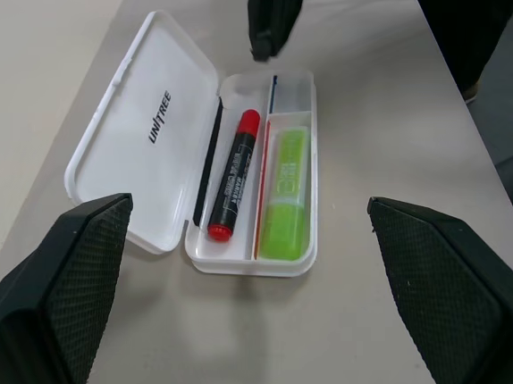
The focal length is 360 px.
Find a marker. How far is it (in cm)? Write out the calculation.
Position in the image: (229, 197)
Edges: (224, 172), (245, 178)
Apparent span = √((245 − 224)² + (178 − 172)²) = 22 px
Actual span ≈ 1.5 cm
Depth = focal length × actual span ÷ apparent span = 360 × 1.5 ÷ 22 = 24.5 cm
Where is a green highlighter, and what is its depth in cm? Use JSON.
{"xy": [282, 239], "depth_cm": 22.2}
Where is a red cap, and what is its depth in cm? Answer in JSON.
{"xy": [248, 125], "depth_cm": 28.0}
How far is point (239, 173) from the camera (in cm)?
25.2
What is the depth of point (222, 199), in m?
0.241
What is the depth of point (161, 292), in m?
0.246
